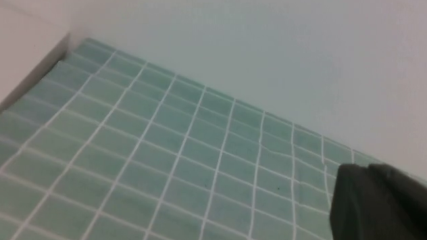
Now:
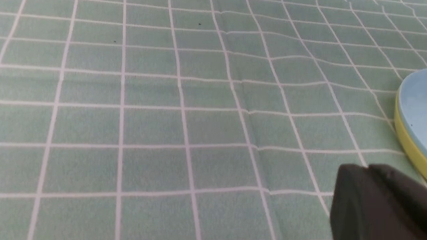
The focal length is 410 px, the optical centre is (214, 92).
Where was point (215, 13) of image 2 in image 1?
[294, 181]
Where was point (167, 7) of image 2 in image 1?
[254, 164]
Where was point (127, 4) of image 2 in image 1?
[223, 152]
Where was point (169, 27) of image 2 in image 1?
[252, 184]
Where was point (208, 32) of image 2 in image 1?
[283, 199]
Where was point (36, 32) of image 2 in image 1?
[150, 159]
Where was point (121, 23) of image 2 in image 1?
[214, 169]
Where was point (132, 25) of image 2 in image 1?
[223, 173]
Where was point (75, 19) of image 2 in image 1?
[181, 155]
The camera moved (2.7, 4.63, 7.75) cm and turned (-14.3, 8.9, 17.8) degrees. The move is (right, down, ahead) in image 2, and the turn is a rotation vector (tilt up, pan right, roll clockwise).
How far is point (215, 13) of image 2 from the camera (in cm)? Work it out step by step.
Match in image 1: (294, 181)
Lens distortion: small
With the camera's turn undone = (294, 181) rotated by (14.3, -8.9, -17.8) degrees = (236, 60)
Parallax in y = 60 - 13 = 47 px
Pixels from centre = 60 - 92 = -32 px
Depth = (focal length * move down - pixels from centre * move ahead) / parallax = (410 * 4.63 - (-32) * 7.75) / 47 = (1898.3 - (-248)) / 47 = 2146.3 / 47 = 45.7 cm
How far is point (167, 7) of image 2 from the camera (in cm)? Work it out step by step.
Match in image 1: (254, 164)
Lens distortion: small
With the camera's turn undone = (254, 164) rotated by (14.3, -8.9, -17.8) degrees = (195, 57)
Parallax in y = 57 - 7 = 50 px
Pixels from centre = 57 - 92 = -35 px
Depth = (focal length * move down - pixels from centre * move ahead) / parallax = (410 * 4.63 - (-35) * 7.75) / 50 = (1898.3 - (-271.25)) / 50 = 2169.55 / 50 = 43.4 cm
